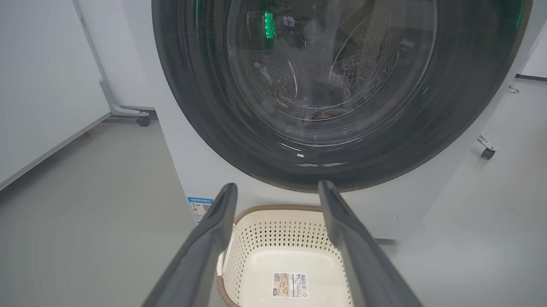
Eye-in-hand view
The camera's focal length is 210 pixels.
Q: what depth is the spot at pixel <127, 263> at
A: Approx. 451 millimeters
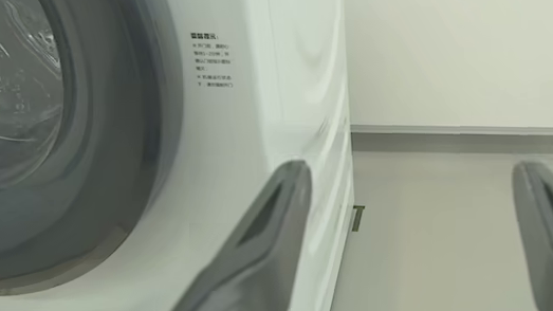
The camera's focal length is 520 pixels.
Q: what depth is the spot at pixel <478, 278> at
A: Approx. 806 millimeters
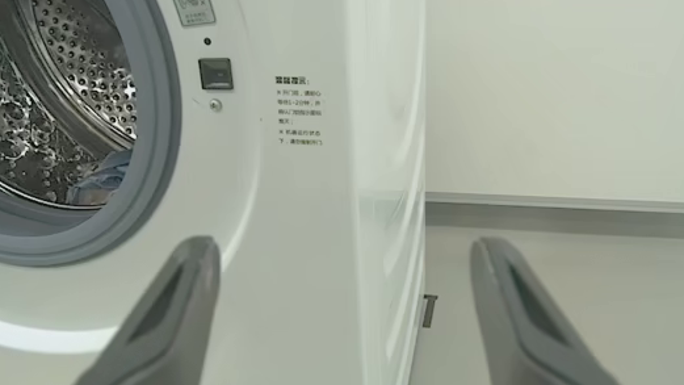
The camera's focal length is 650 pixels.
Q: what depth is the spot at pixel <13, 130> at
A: Approx. 790 millimeters
